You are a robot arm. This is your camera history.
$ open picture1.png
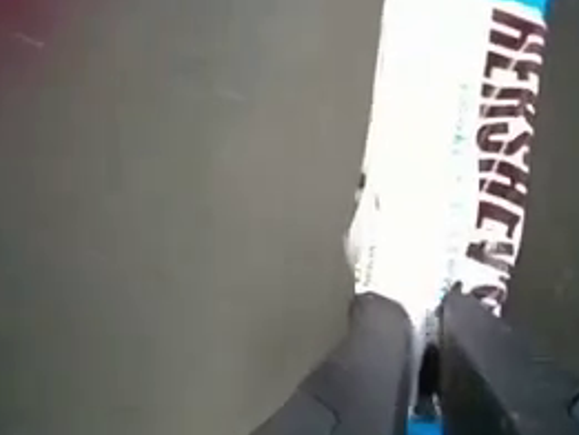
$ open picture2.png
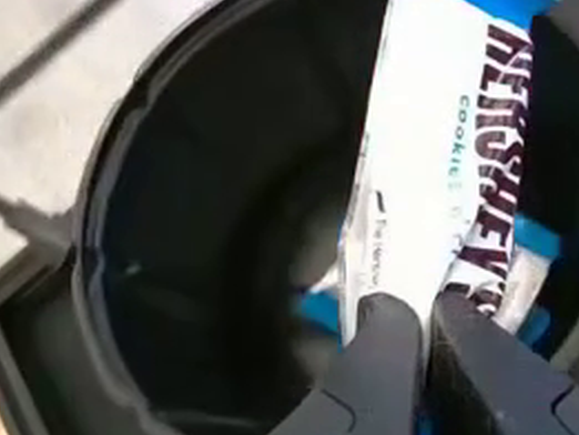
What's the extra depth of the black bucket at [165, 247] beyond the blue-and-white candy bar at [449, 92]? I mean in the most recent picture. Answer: 16.8 centimeters.
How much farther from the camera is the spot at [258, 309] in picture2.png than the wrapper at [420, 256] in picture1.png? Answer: 21.3 centimeters.
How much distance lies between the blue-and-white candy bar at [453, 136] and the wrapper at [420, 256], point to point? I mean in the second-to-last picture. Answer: 1.9 centimeters.
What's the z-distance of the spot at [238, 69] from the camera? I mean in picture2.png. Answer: 27.8 centimeters.
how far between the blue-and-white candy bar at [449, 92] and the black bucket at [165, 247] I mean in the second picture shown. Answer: 18.5 centimeters.
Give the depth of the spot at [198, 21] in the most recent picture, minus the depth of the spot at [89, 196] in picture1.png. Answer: 4.9 centimeters.
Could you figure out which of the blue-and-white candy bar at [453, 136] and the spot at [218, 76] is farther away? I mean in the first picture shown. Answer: The spot at [218, 76].
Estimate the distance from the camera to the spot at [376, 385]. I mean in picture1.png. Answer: 7.4 centimeters.
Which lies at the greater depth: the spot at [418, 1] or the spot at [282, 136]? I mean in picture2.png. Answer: The spot at [282, 136].
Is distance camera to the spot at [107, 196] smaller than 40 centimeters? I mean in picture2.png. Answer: Yes.
